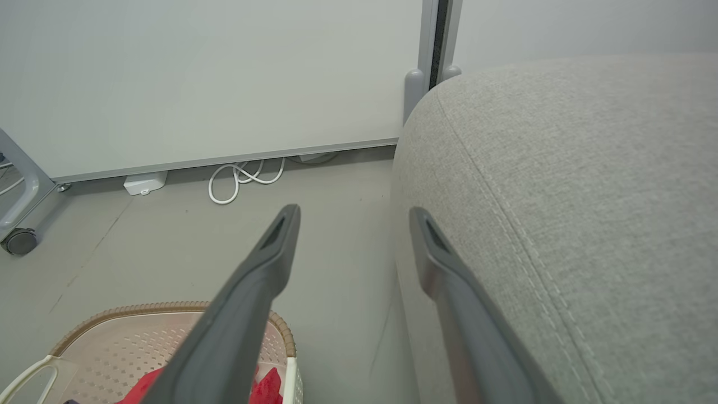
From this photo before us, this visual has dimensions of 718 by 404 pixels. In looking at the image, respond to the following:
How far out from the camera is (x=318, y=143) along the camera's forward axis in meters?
0.68

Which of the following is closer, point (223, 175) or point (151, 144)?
point (151, 144)

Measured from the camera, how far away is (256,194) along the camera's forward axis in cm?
69.0

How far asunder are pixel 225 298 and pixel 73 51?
0.72 meters

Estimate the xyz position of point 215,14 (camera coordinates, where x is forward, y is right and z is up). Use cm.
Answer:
(47.2, -24.8, 33.0)

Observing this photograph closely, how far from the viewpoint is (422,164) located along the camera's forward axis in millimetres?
254

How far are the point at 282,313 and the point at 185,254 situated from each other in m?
0.27

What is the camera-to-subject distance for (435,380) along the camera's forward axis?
21.5 centimetres

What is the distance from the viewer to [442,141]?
0.24 meters

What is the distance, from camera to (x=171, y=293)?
51.2 centimetres

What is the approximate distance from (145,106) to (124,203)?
29.1cm

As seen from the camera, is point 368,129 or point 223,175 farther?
point 223,175

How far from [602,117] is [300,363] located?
46.2 centimetres

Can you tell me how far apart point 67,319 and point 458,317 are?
728mm

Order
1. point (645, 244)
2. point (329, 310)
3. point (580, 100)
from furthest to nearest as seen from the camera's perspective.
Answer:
point (329, 310), point (580, 100), point (645, 244)

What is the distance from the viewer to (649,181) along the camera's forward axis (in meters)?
0.14

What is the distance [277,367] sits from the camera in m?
0.35

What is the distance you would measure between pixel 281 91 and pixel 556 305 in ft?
1.95

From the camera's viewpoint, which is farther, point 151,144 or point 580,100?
point 151,144

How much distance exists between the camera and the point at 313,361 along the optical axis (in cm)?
41.6

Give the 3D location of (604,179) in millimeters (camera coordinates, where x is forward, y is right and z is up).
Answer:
(146, 137, 12)

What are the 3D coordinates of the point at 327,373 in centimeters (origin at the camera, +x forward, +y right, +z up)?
(40.4, -4.3, -25.8)

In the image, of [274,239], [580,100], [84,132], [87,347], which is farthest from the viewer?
[84,132]
